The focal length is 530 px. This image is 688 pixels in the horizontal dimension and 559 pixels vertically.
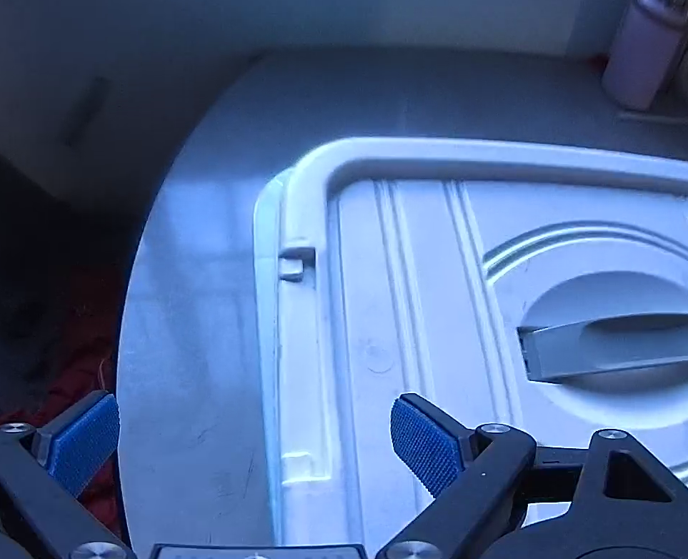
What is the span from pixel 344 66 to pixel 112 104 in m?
0.318

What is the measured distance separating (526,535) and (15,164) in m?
0.849

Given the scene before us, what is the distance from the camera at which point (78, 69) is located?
599 mm

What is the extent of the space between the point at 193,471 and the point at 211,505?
0.028 m

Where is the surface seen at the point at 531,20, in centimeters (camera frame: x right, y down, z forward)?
(27.3, -35.1, 65.3)

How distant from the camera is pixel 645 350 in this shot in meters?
0.221

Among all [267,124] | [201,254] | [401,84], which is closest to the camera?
[201,254]

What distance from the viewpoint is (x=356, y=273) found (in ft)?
0.739

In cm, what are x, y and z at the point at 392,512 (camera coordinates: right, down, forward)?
(1.9, 7.9, 17.2)

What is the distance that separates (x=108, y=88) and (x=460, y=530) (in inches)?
28.12

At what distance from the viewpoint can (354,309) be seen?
8.48 inches

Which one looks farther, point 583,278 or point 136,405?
point 136,405

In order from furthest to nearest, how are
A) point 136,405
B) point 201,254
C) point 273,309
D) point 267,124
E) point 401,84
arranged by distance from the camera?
point 401,84
point 267,124
point 201,254
point 136,405
point 273,309

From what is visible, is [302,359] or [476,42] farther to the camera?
[476,42]

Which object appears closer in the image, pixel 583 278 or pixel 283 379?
pixel 283 379

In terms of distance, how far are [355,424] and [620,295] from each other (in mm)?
145

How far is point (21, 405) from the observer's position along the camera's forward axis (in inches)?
23.11

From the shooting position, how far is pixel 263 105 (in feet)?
1.888

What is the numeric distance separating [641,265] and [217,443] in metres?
0.296

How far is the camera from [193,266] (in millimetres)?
447

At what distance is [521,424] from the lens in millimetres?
196

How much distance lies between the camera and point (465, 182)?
0.861 ft

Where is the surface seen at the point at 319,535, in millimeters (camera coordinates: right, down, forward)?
(-5, 85, 164)
